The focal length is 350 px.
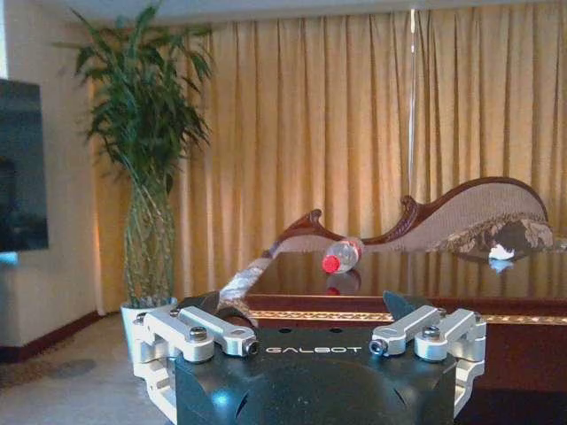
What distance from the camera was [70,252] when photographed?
2.542 m

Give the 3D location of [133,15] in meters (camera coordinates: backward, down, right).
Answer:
(-2.436, -1.426, -1.070)

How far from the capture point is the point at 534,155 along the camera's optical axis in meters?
2.565

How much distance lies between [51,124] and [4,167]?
0.667m

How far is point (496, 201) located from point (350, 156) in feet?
3.420

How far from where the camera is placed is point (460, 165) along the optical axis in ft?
8.586

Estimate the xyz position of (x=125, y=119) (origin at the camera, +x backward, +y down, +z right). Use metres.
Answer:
(-1.958, -0.556, -0.902)

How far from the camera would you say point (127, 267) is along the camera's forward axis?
2084mm

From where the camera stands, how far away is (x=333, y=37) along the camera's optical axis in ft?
8.623

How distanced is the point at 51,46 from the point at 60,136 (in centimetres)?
60.0

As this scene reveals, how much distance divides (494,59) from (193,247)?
269.2 cm

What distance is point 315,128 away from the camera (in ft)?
8.757

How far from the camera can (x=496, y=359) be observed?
0.556 metres

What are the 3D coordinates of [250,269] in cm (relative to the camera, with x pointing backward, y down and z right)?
(-183.5, 27.4, -18.3)

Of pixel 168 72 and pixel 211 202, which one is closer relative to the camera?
pixel 168 72

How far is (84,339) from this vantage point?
2422 mm

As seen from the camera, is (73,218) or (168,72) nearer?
(168,72)

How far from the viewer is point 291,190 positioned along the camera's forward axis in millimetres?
2709

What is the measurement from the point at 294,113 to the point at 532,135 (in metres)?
1.765

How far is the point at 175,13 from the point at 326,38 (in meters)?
1.119

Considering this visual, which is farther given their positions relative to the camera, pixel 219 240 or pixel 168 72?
pixel 219 240
